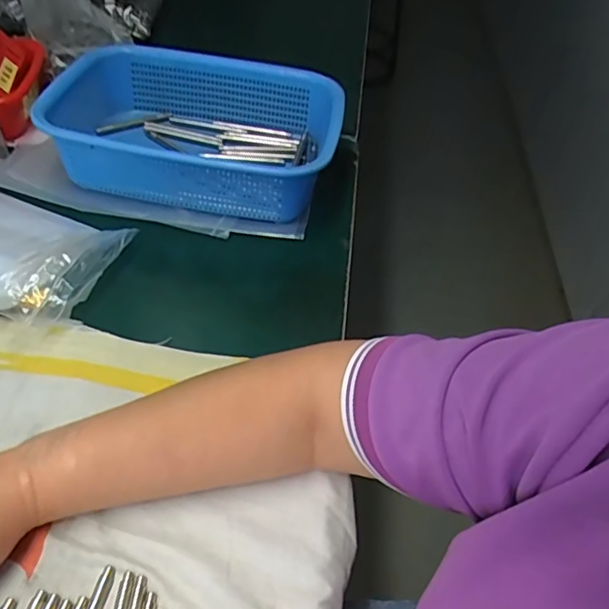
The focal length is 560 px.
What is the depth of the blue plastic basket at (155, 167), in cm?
58.5
